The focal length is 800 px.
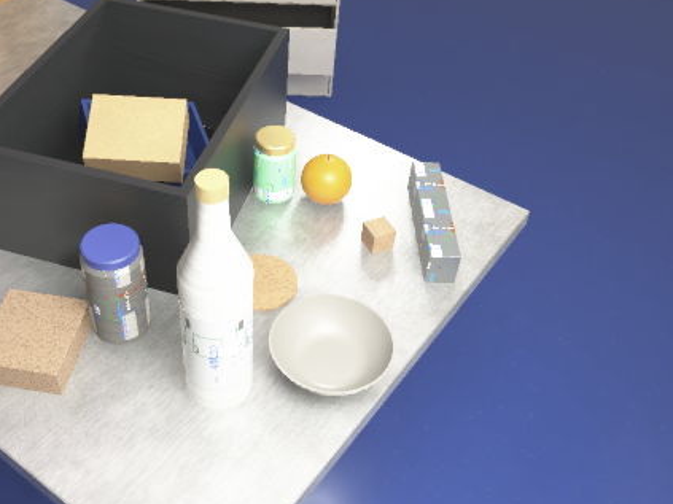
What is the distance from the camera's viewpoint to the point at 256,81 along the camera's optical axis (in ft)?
3.46

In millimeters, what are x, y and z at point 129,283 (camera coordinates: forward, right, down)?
(868, -228, 35)

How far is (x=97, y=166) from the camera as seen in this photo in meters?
0.96

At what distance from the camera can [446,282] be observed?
3.453ft

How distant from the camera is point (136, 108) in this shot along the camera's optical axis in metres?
0.97

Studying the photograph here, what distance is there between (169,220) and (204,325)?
178 millimetres

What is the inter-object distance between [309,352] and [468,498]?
2.892 ft

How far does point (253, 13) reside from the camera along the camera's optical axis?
2580 millimetres

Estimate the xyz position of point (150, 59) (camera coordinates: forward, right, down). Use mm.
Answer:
(1241, -295, -305)

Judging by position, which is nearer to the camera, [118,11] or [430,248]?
[430,248]

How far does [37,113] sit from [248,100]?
0.973 ft

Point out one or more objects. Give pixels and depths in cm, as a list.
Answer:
- box (137, 137): 95.5 cm
- jar (115, 283): 85.7 cm

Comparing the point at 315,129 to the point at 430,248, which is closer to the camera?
the point at 430,248

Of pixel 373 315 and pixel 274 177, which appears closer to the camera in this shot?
pixel 373 315

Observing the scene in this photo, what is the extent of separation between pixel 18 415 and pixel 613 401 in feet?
4.71

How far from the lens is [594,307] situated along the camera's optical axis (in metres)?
2.10

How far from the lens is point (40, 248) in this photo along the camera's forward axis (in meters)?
1.01

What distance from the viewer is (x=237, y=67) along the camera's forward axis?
1.21 metres
